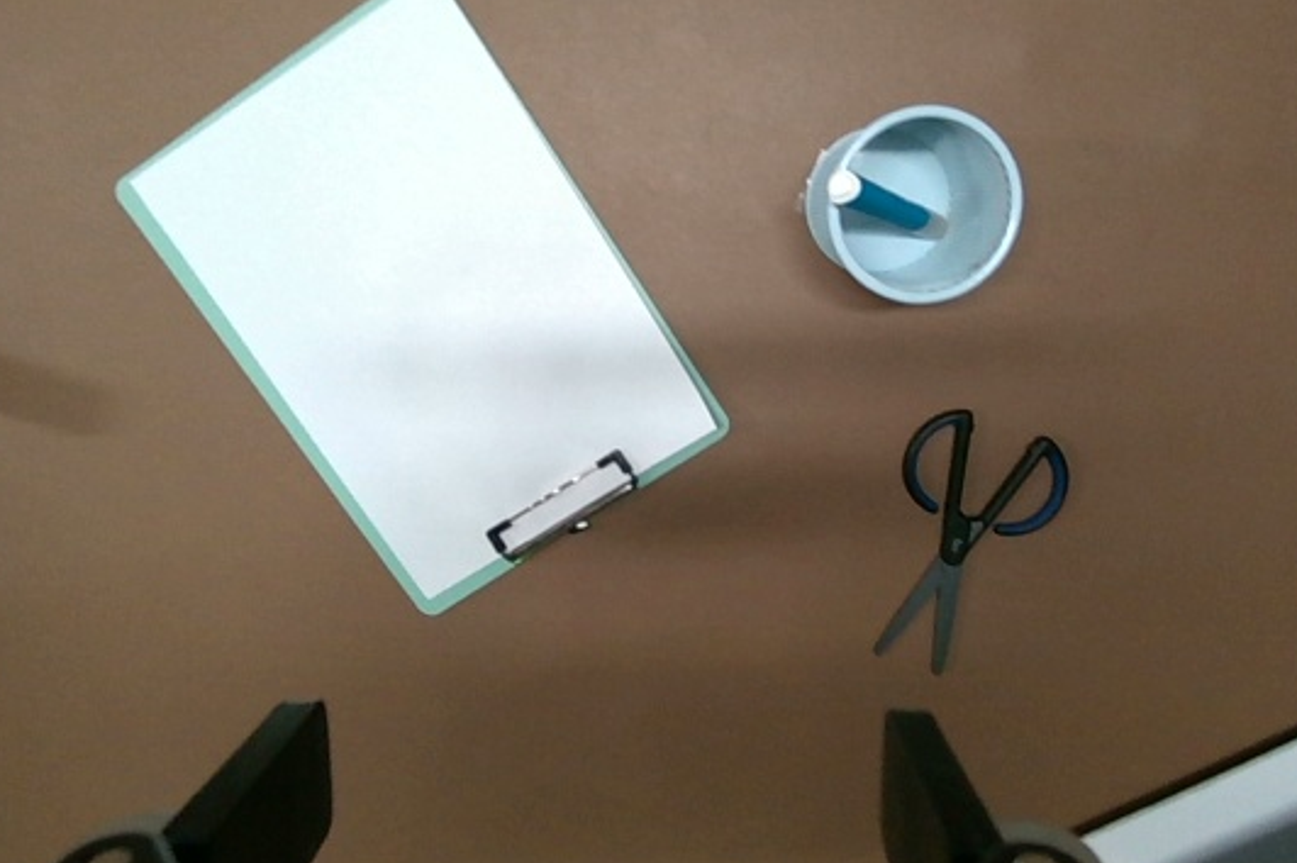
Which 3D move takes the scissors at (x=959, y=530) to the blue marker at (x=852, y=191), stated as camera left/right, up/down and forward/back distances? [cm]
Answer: 9.0 centimetres to the left, 17.0 centimetres up and 14.4 centimetres back.
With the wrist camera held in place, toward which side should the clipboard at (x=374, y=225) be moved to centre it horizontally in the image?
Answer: Right.
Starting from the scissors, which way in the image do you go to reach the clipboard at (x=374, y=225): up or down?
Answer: Up.
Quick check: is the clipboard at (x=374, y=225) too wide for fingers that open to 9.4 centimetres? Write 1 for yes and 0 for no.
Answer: 1
